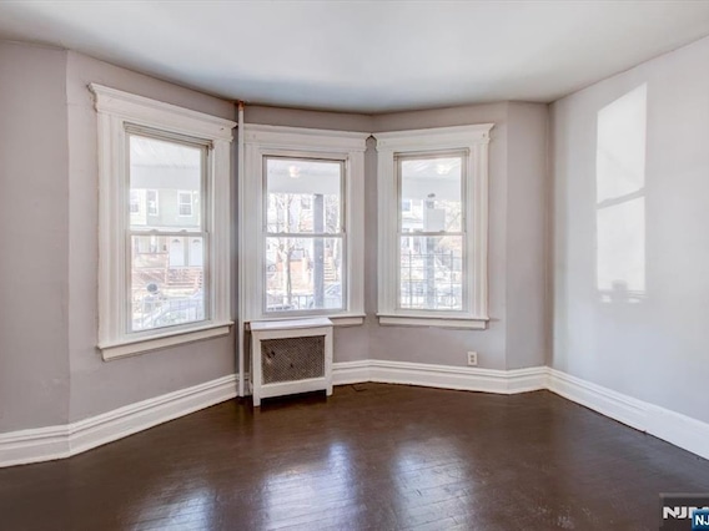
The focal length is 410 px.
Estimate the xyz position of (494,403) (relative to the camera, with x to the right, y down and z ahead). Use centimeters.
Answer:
(118, 116, 350)

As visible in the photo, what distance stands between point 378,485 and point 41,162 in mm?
2789

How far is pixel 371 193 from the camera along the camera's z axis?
4021 mm

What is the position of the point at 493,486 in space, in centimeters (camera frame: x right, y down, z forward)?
(75, 120, 226)

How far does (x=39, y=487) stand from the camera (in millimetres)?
2165

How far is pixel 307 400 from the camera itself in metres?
3.53

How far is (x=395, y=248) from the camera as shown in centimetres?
399

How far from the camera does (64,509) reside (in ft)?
6.51

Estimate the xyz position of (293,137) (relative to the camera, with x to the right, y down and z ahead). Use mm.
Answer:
(-560, -1175, 3753)

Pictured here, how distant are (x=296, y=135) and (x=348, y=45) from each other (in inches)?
50.0

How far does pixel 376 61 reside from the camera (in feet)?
9.30

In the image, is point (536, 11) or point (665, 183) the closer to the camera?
point (536, 11)

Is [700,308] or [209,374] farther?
[209,374]

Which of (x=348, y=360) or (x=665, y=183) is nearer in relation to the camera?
(x=665, y=183)

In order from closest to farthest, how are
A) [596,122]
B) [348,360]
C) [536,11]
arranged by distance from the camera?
[536,11], [596,122], [348,360]

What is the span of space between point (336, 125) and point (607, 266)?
2.61 metres

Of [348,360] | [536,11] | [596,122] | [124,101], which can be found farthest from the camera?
[348,360]

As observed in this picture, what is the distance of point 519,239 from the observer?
3795 mm

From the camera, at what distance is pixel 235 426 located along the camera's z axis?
9.82 feet

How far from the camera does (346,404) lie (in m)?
3.44

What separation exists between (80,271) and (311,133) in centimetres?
222

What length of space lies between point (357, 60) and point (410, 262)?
6.20ft

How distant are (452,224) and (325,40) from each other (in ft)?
6.66
